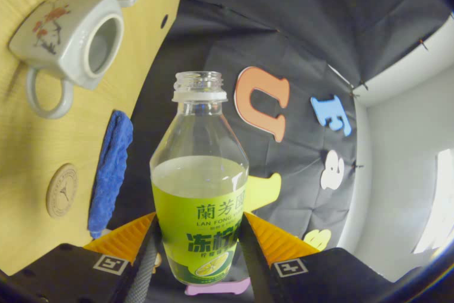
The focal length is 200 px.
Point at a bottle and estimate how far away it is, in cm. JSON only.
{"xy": [199, 161], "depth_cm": 10.2}
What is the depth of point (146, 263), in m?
0.085
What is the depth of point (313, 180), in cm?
83.9
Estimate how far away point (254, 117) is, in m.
0.743
